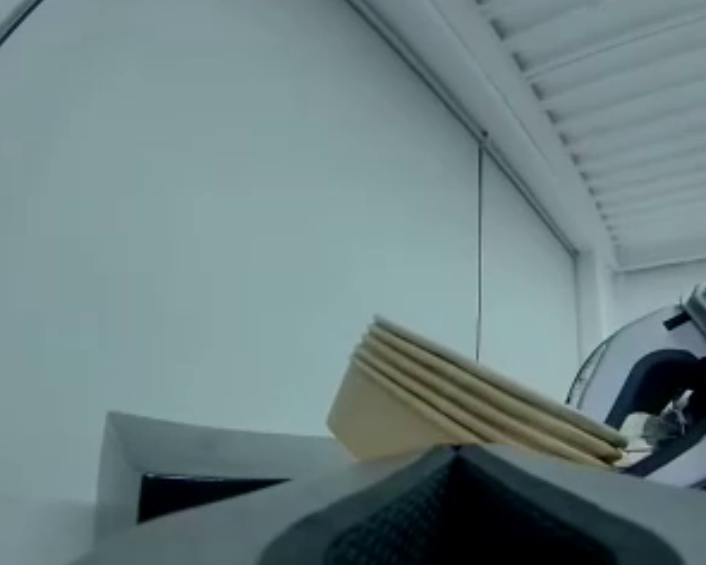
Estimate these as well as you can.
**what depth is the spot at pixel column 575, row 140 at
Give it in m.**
2.15m.

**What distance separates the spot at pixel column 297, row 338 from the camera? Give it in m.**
0.97m.

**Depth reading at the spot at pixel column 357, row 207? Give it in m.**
1.19m.

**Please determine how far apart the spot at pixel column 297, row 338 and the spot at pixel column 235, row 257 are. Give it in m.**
0.26m.

